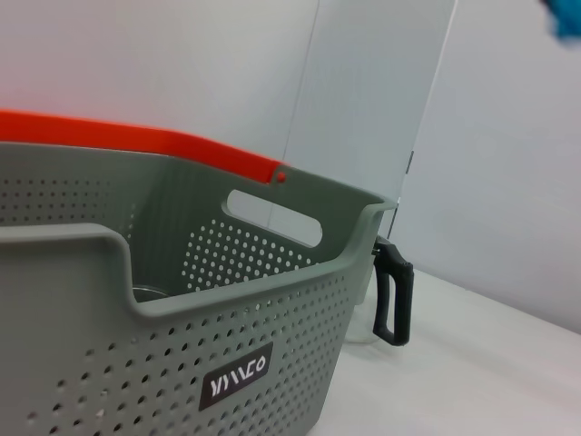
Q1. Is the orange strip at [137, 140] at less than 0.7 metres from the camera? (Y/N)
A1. Y

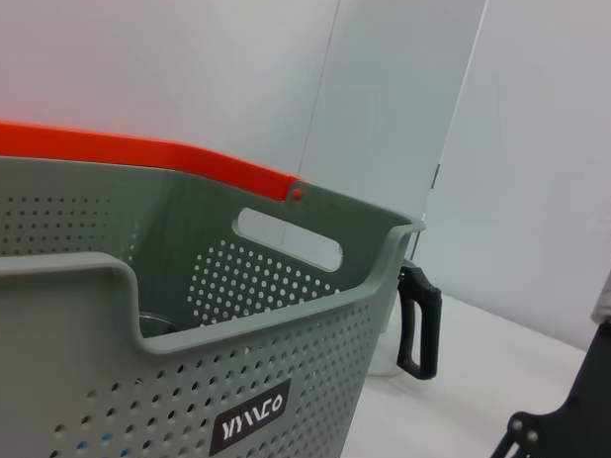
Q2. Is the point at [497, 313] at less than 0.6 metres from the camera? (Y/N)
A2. N

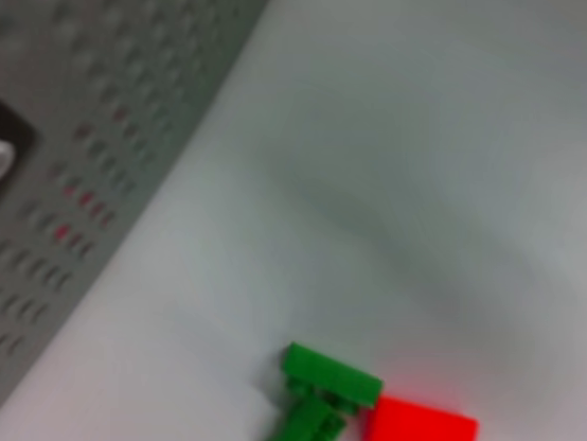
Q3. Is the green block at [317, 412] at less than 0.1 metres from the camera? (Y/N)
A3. N

